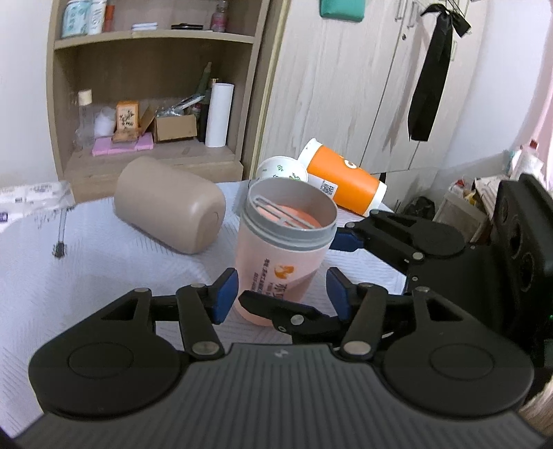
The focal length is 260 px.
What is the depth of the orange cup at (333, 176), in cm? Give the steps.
Actual size ≈ 13.6 cm
Opposite edges: (300, 155), (379, 205)
Apparent size = √((379 − 300)² + (205 − 155)²) = 93 px
Depth = focal length × actual size ÷ apparent size = 260 × 13.6 ÷ 93 = 38.0 cm
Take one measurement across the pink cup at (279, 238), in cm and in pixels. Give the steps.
Actual size ≈ 5.6 cm
Opposite edges: (238, 234), (329, 245)
Apparent size = √((329 − 238)² + (245 − 234)²) = 92 px
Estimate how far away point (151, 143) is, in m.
0.605
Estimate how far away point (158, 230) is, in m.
0.228
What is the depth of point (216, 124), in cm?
64.9
